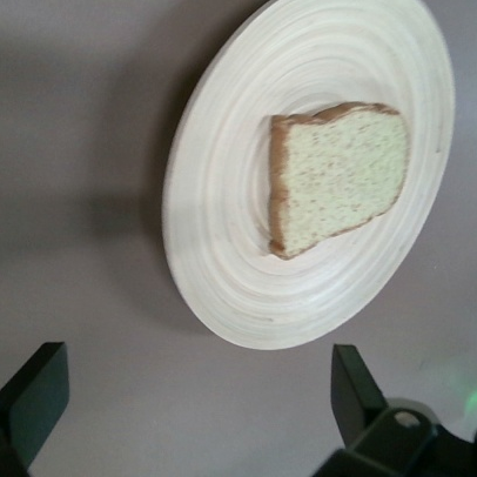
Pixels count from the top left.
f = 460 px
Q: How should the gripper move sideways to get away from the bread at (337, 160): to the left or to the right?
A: left
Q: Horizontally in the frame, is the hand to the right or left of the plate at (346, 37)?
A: left
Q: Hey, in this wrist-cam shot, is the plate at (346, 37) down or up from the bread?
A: up
